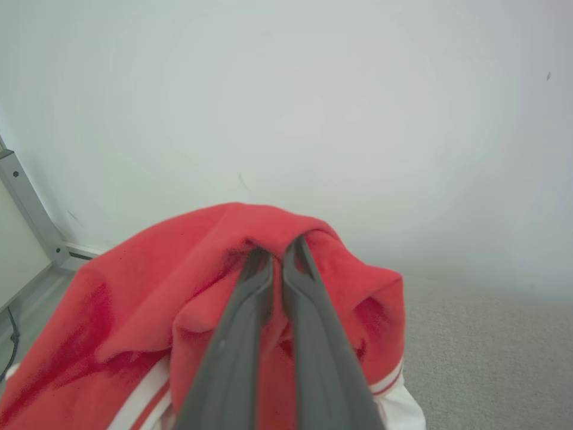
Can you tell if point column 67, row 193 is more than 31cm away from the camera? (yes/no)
Yes
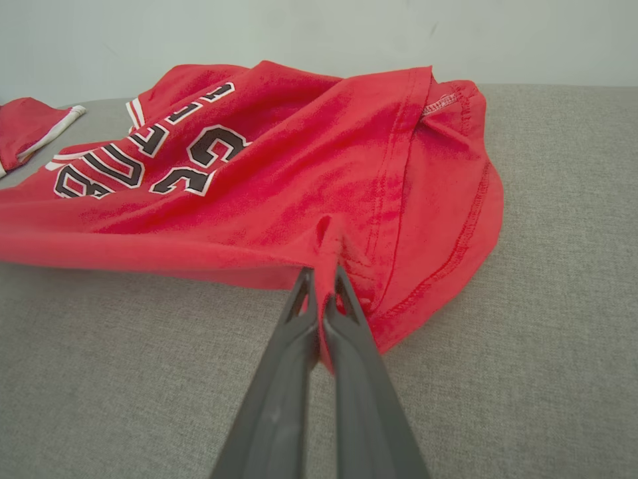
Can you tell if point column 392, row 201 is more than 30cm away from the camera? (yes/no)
No
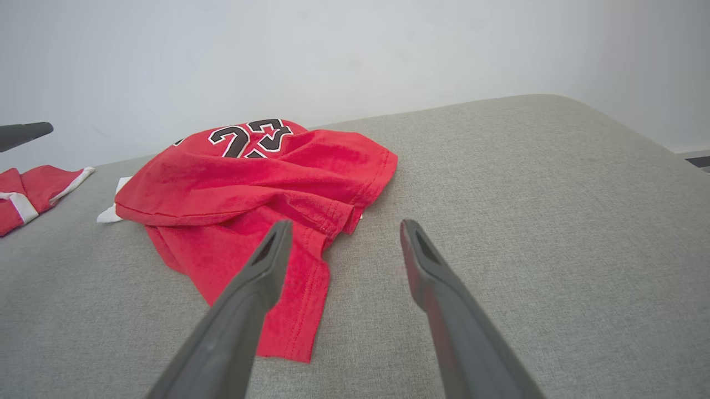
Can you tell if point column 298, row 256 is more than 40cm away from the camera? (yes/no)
No
